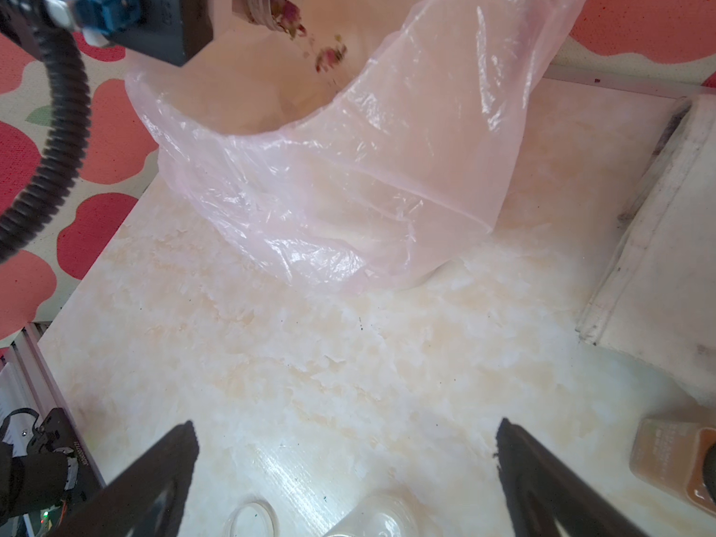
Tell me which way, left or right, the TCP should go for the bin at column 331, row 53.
left
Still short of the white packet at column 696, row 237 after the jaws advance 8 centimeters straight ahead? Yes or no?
Yes.
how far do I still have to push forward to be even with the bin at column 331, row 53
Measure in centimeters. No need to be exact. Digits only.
30
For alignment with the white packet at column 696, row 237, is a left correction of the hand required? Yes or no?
No.
